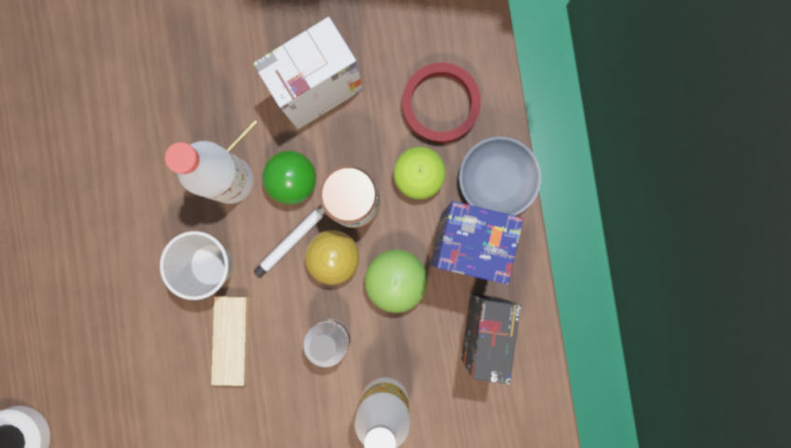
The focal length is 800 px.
- depth check: the box at (490, 338) vs the marker at (289, 242), which is farther
- the marker
- How far off is the marker at (289, 242) from the point at (88, 155) (meters)?
- 0.28 m
- Distance between the ball at (289, 177) and the box at (490, 338) please
I need it in meters.
- 0.31 m
- Estimate depth: the ball at (289, 177). I need it in meters.
- 0.96 m
- What depth does the camera see the point at (25, 273) at (meters)?
- 1.03 m
